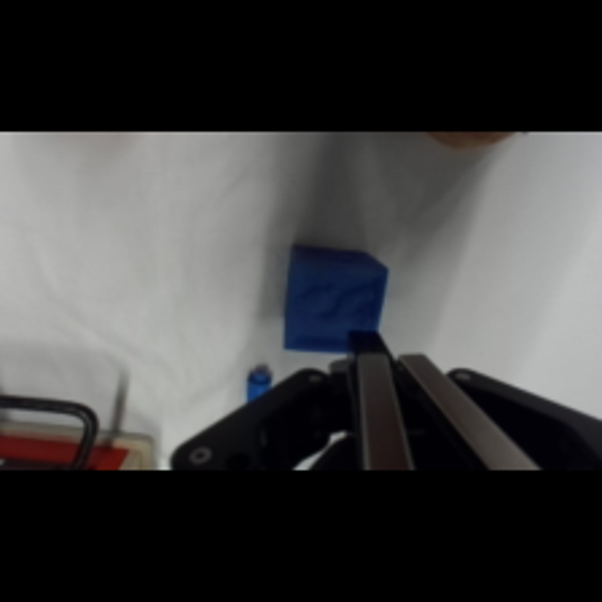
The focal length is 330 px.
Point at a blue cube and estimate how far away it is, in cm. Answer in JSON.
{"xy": [334, 294], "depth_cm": 18.2}
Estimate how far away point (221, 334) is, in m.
0.238
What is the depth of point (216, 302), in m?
0.231
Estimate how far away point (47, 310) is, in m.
0.227
